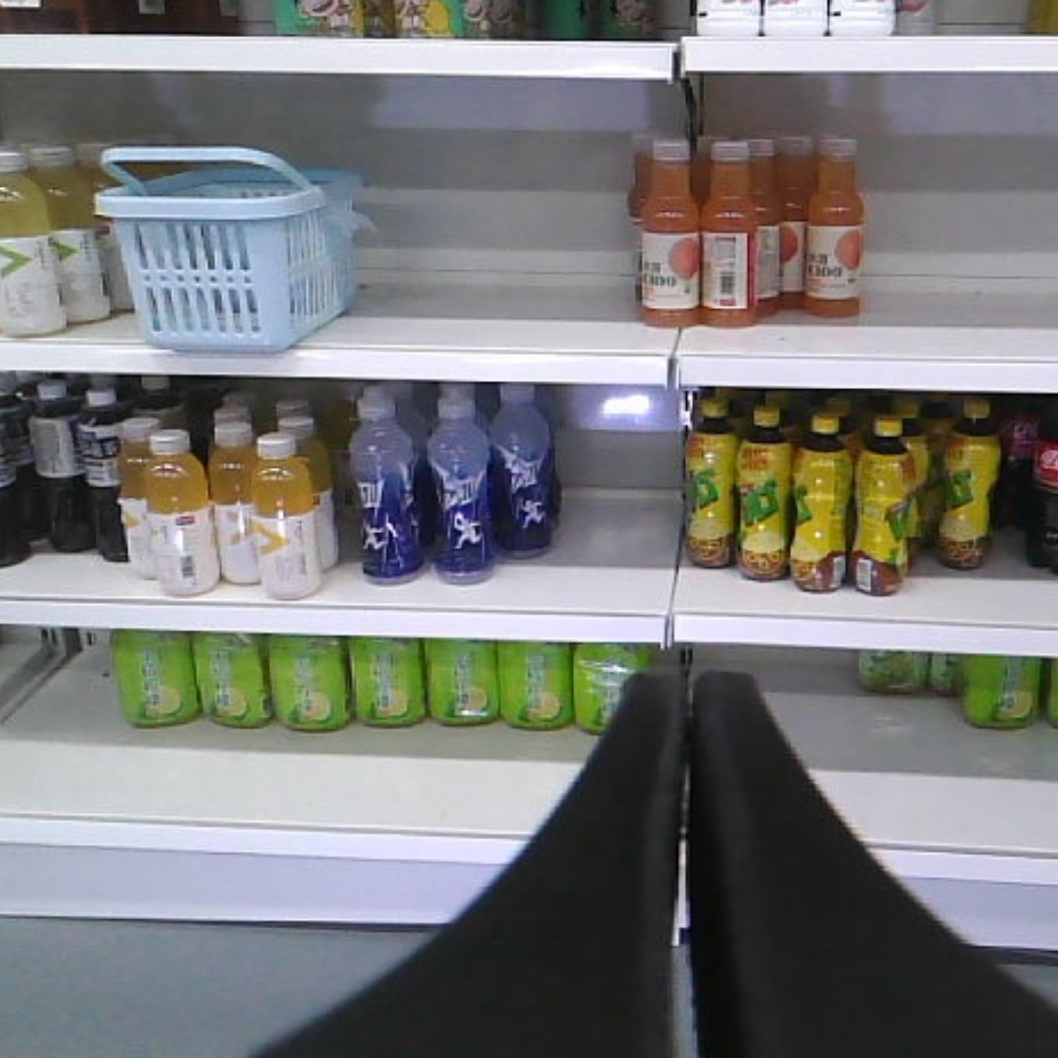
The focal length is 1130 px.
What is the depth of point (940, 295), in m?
1.254
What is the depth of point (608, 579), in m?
1.185
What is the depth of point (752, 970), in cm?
5.0
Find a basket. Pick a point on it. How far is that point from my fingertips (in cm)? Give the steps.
Where the fingertips would meet: at (686, 759), depth ≈ 12.0 cm
Basket: at (220, 261), depth ≈ 99.6 cm
Ahead = object depth - fingertip depth = 99.6 - 12.0 = 87.6 cm
Right of the fingertips ≈ -40.7 cm
Down from the fingertips ≈ -21.9 cm
Straight-line distance = √(ahead² + right² + down²) = √(87.6² + (-40.7)² + (-21.9)²) = 99.0 cm
